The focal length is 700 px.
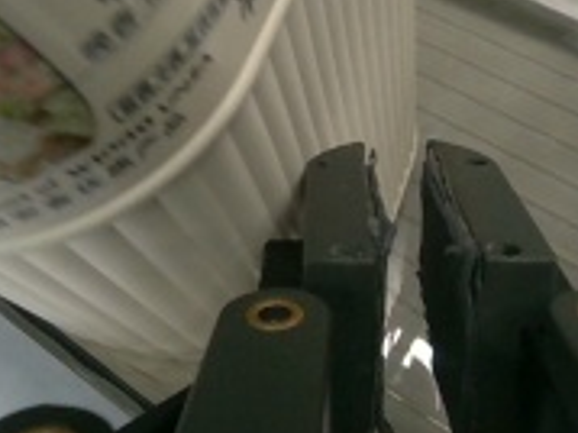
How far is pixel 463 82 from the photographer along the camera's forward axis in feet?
0.648

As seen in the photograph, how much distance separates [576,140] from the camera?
18.6 cm

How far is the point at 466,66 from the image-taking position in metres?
0.199

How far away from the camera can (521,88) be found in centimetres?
19.4

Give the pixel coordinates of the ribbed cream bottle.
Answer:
[140, 17]

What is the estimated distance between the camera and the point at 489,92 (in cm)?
19.5

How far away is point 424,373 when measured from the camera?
17.1 centimetres

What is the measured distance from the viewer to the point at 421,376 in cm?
17.0
